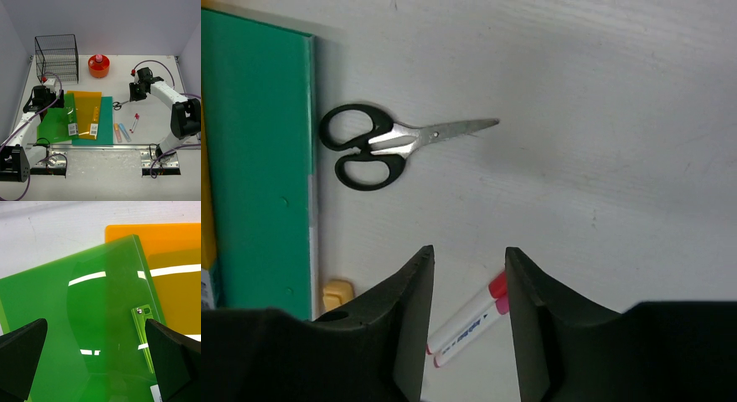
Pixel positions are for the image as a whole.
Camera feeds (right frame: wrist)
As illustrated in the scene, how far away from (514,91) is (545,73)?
19 mm

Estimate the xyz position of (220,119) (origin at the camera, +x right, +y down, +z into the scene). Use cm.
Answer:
(-16.9, -5.6, 21.8)

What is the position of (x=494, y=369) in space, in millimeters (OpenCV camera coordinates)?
(19, 146, 288)

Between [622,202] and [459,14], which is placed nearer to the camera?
[459,14]

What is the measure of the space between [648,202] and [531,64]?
109 mm

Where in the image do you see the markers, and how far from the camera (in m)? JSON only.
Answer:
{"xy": [468, 324], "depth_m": 0.261}

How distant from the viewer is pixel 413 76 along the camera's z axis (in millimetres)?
195

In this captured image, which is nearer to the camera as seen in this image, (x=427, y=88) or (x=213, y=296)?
(x=427, y=88)

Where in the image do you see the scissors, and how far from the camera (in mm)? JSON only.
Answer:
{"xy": [380, 149], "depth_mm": 214}

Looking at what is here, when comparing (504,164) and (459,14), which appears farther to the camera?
(504,164)

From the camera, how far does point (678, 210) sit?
200 millimetres

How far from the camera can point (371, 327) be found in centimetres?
6.0

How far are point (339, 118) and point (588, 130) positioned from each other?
0.156 meters

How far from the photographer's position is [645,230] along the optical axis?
0.686 feet

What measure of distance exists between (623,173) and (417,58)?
140 millimetres

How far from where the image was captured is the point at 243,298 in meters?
0.295

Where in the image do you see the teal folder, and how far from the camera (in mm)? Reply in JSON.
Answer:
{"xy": [255, 168], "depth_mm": 229}

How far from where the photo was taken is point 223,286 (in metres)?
0.294

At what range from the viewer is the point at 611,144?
191 millimetres

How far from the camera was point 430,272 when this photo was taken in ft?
0.449
